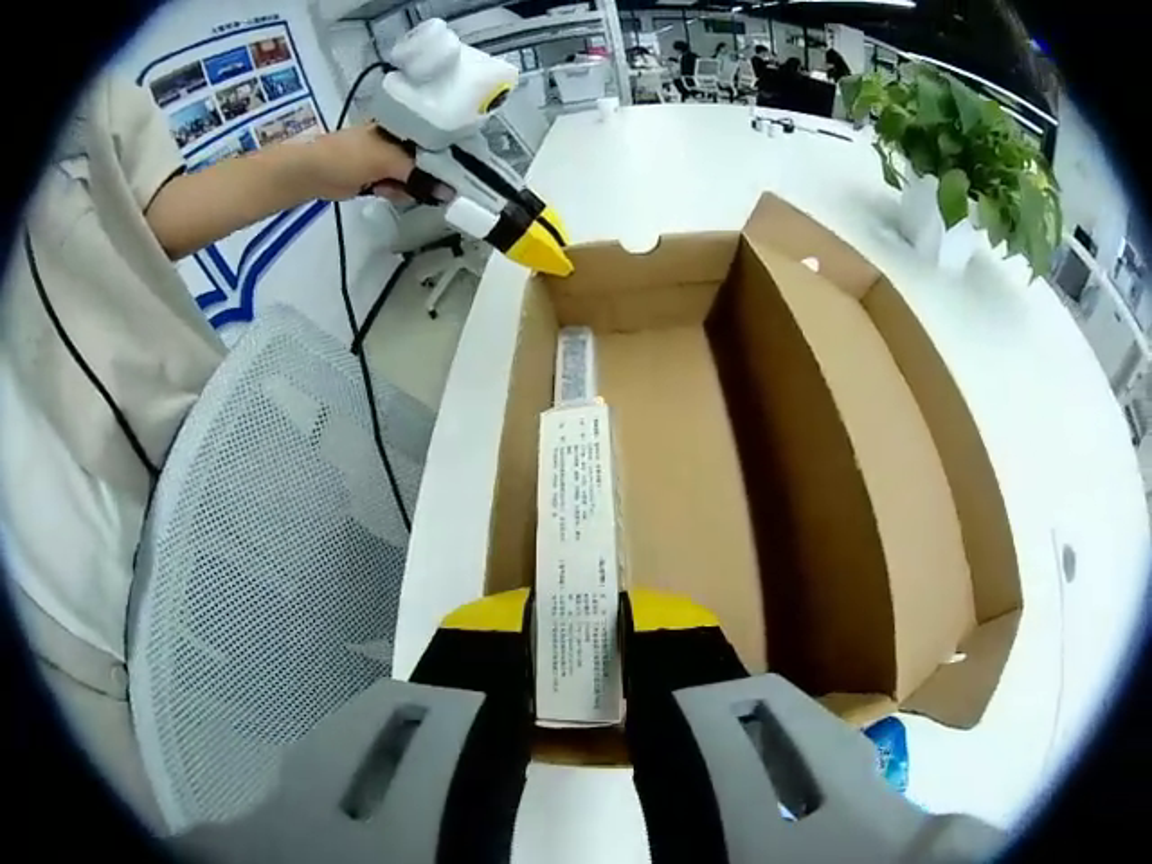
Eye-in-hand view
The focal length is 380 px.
Operator: Give the 3D distance separating the open shoe box located at (756, 450) and the long white tube carton located at (582, 540). Report lengths in cm. Tell me briefly.
Robot: Just about 15.8 centimeters.
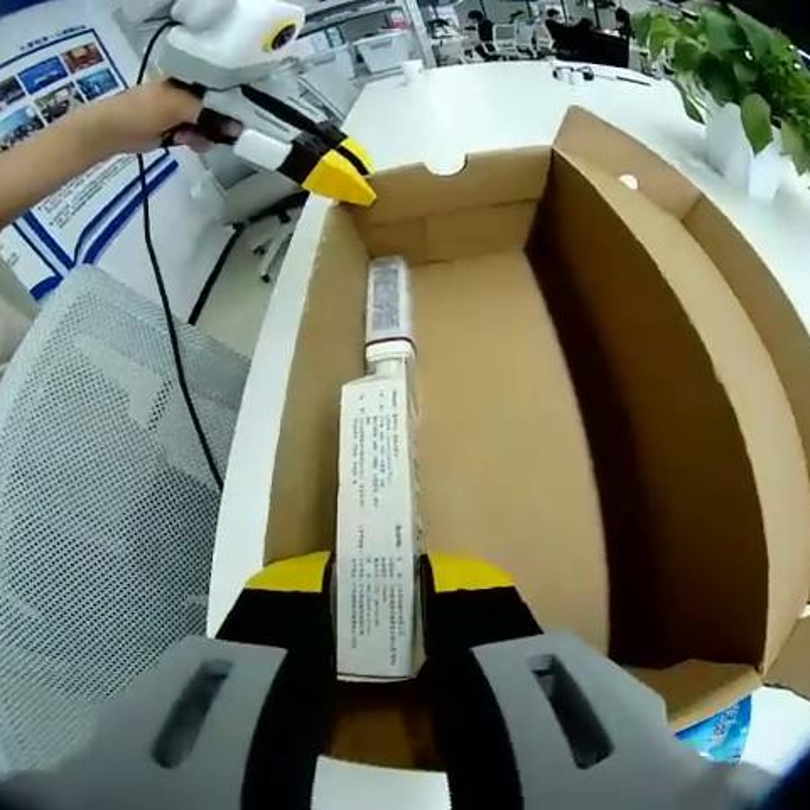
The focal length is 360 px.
Operator: Give the 3D distance separating the box located at (647, 338) and the slim white carton located at (380, 507). Report lengths in cm. Tell me briefly.
Robot: Just about 13.4 centimeters.
